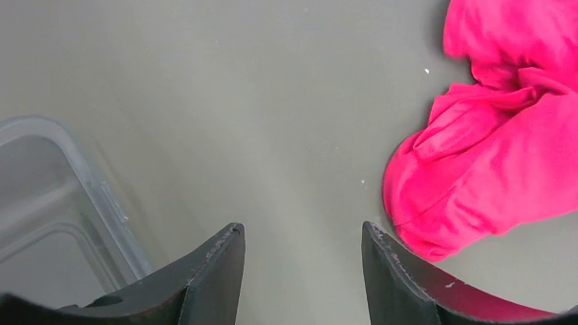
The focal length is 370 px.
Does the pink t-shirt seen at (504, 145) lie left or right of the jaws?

Right

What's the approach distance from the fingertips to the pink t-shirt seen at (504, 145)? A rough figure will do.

18 centimeters

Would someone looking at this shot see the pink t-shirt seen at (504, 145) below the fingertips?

No

